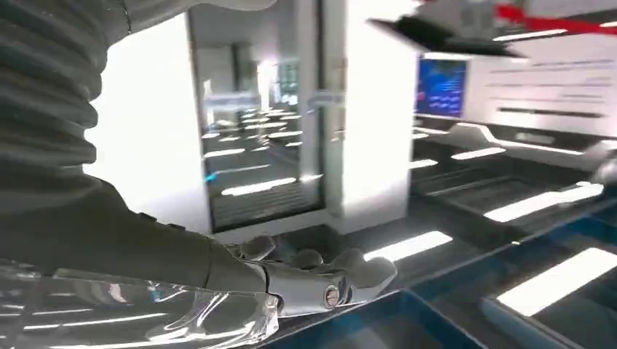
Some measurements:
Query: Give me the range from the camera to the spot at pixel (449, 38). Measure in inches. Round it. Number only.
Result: 36
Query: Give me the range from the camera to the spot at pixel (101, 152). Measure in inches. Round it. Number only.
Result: 104
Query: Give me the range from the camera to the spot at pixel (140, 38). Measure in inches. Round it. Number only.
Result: 102
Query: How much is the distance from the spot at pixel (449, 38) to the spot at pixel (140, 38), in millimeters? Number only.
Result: 2572
